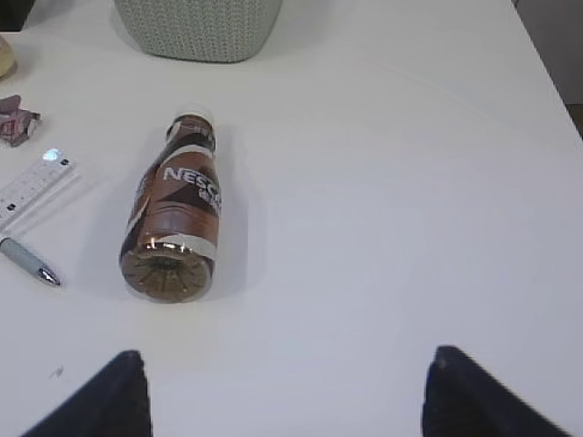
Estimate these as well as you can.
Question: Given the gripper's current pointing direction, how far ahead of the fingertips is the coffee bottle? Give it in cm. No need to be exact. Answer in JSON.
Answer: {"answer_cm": 21}

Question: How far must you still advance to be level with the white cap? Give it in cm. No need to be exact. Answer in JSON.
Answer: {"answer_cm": 36}

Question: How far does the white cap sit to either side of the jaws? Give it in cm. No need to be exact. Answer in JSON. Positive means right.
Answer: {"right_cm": -6}

